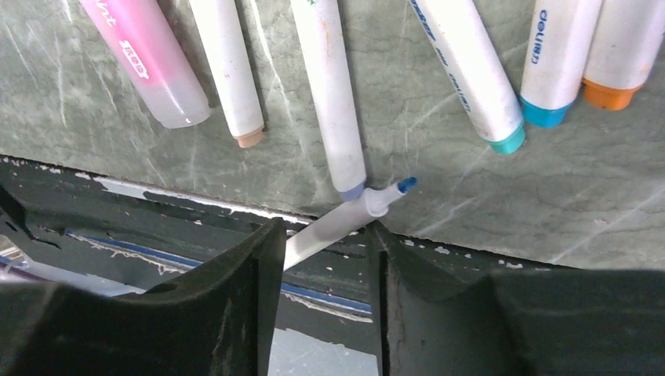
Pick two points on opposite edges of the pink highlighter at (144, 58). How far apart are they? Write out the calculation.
Physical size ≈ 2.1 cm
Endpoints: (126, 70), (175, 38)
Size in pixels = √((175 - 126)² + (70 - 38)²) = 59 px
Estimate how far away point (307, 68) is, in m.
0.103
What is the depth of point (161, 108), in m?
0.124
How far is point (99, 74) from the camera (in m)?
0.141
